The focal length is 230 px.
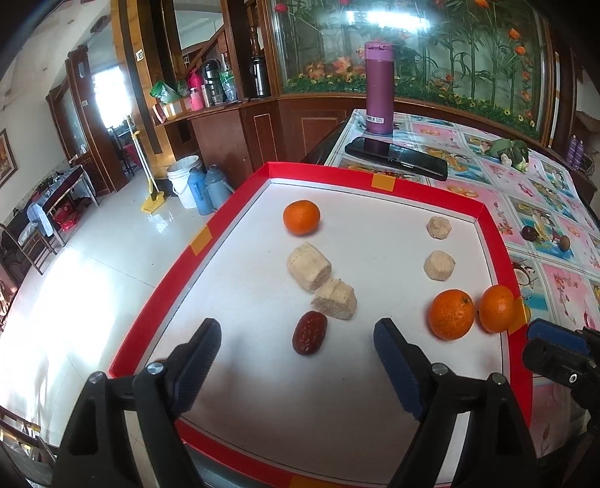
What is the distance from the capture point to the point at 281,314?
0.491 ft

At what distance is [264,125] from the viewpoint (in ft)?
4.137

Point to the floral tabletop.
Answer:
(525, 195)

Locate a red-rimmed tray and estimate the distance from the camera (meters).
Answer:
(240, 195), 0.217 meters

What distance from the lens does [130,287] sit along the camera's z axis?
4.005 ft

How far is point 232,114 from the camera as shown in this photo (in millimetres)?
1156

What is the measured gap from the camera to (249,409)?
10.8 cm

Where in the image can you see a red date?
(309, 332)

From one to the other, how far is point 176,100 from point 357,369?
75.34 inches

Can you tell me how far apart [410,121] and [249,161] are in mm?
1141

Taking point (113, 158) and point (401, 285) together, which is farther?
point (113, 158)

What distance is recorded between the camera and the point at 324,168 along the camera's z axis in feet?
0.774

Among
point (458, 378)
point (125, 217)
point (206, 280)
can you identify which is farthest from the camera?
point (125, 217)

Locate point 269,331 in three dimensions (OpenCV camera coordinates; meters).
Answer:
(-0.017, 0.046, 0.142)

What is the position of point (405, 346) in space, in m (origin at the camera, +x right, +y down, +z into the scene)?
(0.046, 0.037, 0.084)

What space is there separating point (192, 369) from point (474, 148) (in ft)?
2.103

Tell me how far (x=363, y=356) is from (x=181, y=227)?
1.717 m

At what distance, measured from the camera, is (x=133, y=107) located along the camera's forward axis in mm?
1303

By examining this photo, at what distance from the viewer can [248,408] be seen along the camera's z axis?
4.27 inches

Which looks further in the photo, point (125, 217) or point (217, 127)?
point (125, 217)
